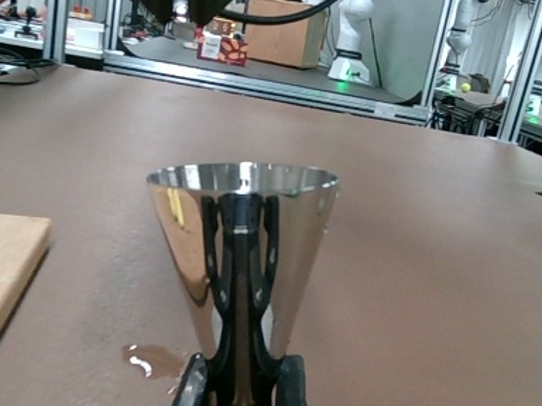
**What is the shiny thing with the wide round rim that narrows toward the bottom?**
A metal cup, possibly a jigger

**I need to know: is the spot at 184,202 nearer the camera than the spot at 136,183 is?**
Yes

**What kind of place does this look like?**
It looks like a robotics lab or workshop, with white robot arms and metal framing in the background.

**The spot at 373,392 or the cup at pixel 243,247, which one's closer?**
The cup at pixel 243,247

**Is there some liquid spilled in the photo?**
Yes, a small puddle.

